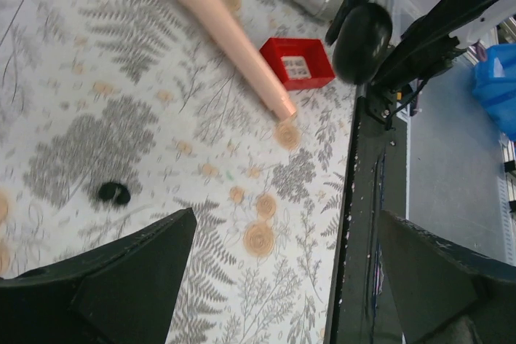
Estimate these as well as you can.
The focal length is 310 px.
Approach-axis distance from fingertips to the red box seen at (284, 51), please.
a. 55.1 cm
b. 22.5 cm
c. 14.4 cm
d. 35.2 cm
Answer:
d
